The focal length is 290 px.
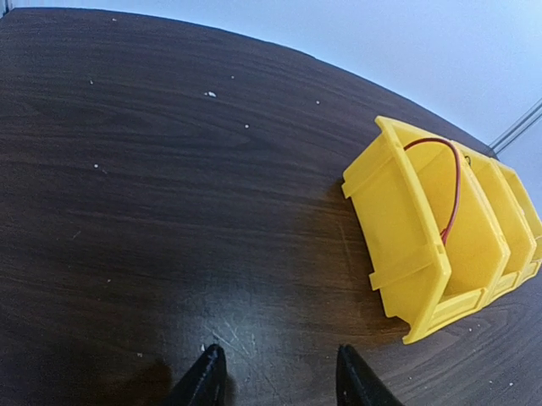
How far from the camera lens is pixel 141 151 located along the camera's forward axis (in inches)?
8.19

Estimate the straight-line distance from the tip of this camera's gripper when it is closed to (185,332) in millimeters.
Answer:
88

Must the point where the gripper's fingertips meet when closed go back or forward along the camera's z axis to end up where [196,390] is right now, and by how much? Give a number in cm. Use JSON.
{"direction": "back", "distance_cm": 3.0}

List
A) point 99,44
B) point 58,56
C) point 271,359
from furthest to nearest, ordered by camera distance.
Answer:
point 99,44 > point 58,56 > point 271,359

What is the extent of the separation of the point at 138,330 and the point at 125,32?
13.87 inches

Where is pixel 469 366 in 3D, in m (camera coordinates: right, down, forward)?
(0.203, 0.165, 0.224)

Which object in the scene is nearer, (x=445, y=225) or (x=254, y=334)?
(x=254, y=334)

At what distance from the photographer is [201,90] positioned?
0.274 meters

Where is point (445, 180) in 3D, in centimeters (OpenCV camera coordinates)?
(18.0, -3.3, 26.9)

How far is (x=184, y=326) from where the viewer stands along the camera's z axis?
6.23 inches

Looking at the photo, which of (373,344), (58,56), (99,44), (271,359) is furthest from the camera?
(99,44)

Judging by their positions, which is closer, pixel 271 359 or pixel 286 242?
pixel 271 359

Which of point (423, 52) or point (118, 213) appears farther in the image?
point (423, 52)

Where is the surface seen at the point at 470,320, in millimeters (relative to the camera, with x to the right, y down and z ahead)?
(218, 125, 257)

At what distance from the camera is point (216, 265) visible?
188 mm

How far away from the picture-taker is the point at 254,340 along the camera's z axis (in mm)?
171

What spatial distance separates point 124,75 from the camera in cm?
24.4

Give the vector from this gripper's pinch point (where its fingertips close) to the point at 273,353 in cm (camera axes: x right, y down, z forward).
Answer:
(-0.4, 4.0, 7.8)

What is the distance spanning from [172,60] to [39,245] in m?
0.245

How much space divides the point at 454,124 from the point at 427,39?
22.6cm

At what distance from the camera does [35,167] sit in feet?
0.534

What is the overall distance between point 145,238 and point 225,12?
38.5cm

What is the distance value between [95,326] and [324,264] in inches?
6.75

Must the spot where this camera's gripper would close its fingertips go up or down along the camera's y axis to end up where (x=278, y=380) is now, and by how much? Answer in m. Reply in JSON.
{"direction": "down", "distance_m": 0.056}

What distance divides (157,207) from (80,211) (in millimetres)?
57

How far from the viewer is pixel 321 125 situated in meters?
0.319

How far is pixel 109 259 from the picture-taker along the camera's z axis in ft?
0.523
